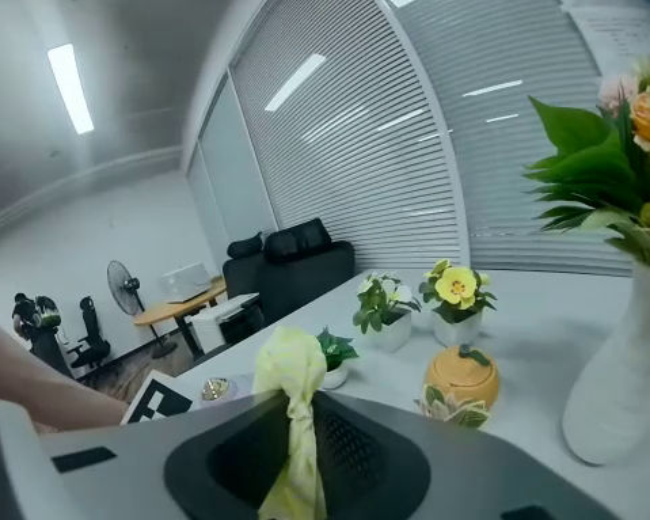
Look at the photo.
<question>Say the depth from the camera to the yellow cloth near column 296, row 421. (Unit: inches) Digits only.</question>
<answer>3.4</answer>
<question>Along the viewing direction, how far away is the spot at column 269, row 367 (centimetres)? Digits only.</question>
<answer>9.5</answer>
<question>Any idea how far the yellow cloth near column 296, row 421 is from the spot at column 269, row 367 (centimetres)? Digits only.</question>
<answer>3.3</answer>
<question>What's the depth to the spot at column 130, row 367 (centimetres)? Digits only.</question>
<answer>178.2</answer>
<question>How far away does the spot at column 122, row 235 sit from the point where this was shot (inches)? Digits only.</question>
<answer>86.2</answer>
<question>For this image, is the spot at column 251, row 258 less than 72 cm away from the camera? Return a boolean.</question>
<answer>False</answer>
